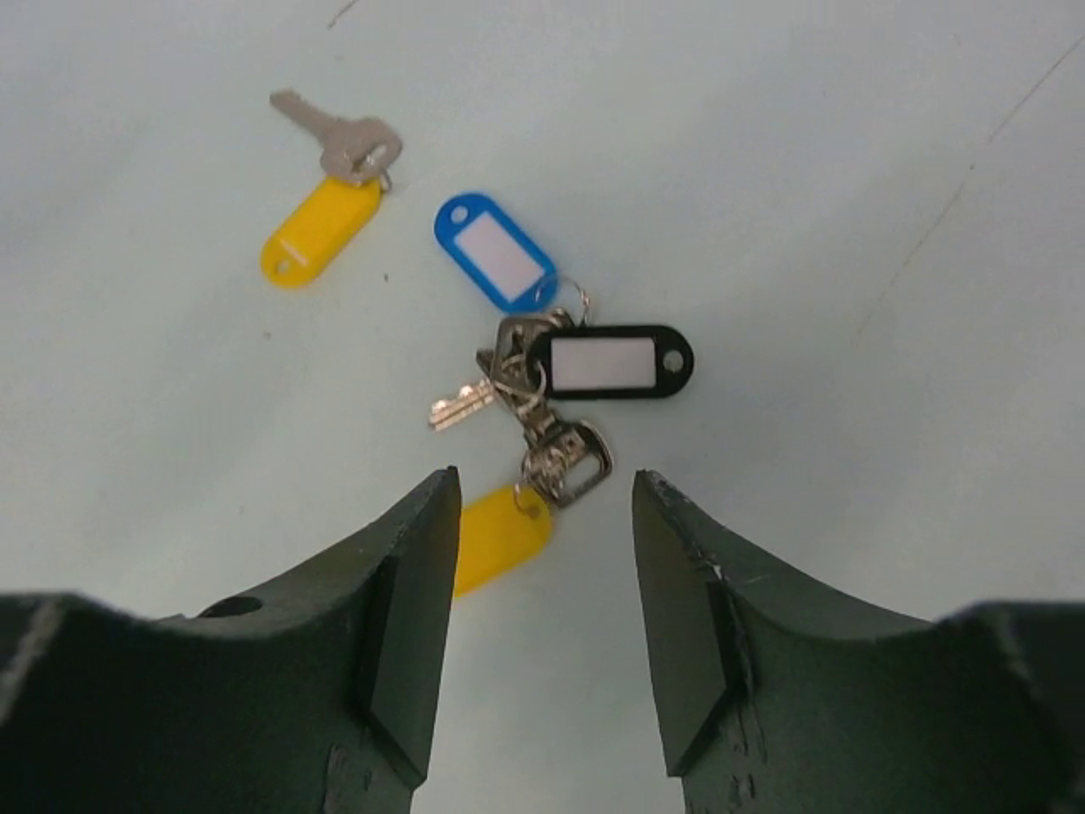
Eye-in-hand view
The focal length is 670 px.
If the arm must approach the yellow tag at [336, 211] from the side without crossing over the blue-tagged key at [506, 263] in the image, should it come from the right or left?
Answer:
Left.
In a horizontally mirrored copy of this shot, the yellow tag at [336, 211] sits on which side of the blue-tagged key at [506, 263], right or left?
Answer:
Right.
